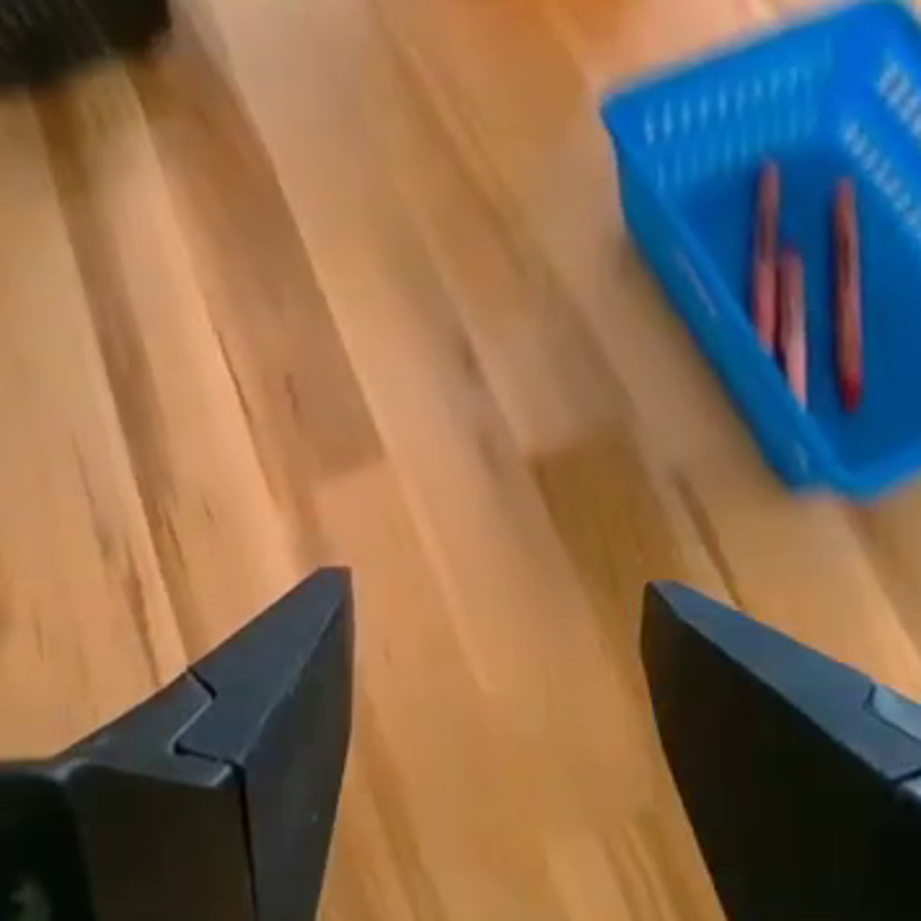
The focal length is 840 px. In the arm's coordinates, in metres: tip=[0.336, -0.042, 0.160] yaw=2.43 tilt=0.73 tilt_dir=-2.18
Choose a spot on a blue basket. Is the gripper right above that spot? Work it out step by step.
Blue basket: at (919, 285)
Where the gripper would land: (522, 715)
Offset right in the picture ≈ 0.148 m
Offset up in the picture ≈ 0.149 m
Picture right, in the arm's axes = (cos(yaw), sin(yaw)) = (cos(2.43), sin(2.43)) = (-0.757, 0.653)
Picture up, in the arm's axes = (-sin(yaw), cos(yaw)) = (-0.653, -0.757)
Move = offset right * picture right + offset up * picture up = 0.148 * (-0.757, 0.653) + 0.149 * (-0.653, -0.757) = (-0.209, -0.016) m
Target = tip + move = (0.336, -0.042) + (-0.209, -0.016) = (0.127, -0.058) m
Distance to move = sqrt((-0.209)^2 + (-0.016)^2) = 0.210 m
Lined up (within 0.02 m)? 0.210 >= 0.02, so no
